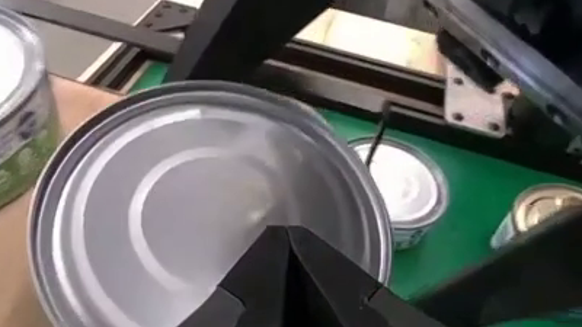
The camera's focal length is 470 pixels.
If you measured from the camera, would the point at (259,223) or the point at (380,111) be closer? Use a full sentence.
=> Comparing the point at (259,223) and the point at (380,111), the smaller distance from the camera belongs to the point at (259,223).
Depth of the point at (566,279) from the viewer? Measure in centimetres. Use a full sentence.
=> In camera coordinates, the point at (566,279) has a depth of 10.2 cm.
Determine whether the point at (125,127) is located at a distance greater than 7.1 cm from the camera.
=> yes
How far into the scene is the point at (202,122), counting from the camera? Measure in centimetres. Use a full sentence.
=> From the lens, the point at (202,122) is about 12.1 cm away.
